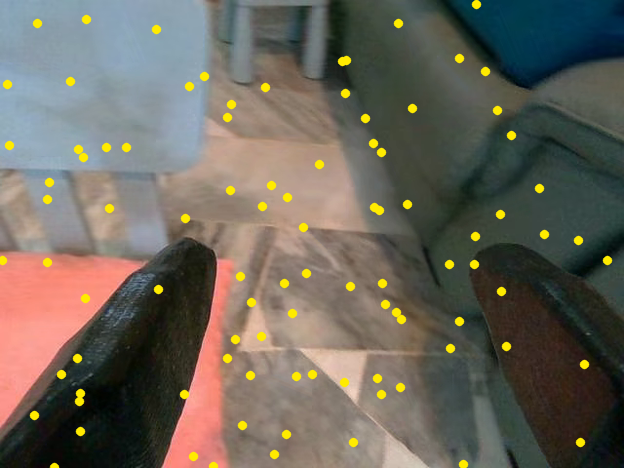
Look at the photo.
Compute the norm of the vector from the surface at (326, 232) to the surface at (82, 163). Roughly 63.0 centimeters.
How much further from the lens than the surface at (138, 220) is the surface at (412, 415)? Roughly 29.7 centimeters.
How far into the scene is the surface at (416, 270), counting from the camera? Roughly 93.5 centimeters.
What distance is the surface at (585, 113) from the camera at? Roughly 47.7 centimeters.
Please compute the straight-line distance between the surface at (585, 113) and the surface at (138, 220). Roughly 55.1 centimeters.
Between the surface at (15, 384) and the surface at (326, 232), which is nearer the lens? The surface at (15, 384).
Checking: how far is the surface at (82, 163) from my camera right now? Roughly 39.3 centimeters.
